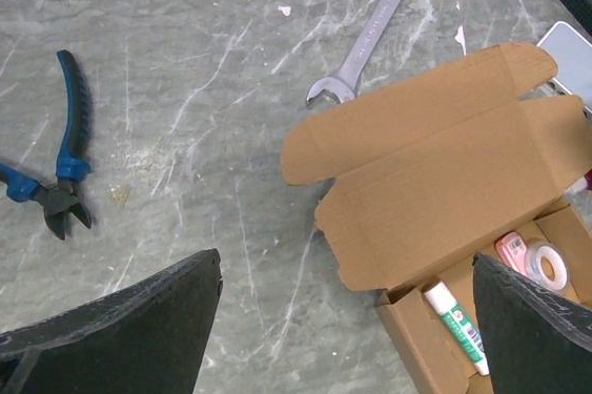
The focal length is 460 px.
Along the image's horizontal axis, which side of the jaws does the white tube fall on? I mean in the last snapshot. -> right
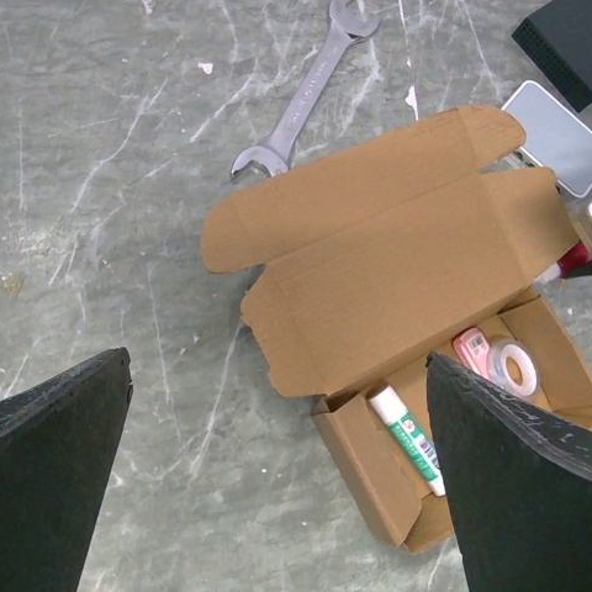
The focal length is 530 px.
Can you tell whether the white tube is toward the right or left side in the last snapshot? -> right
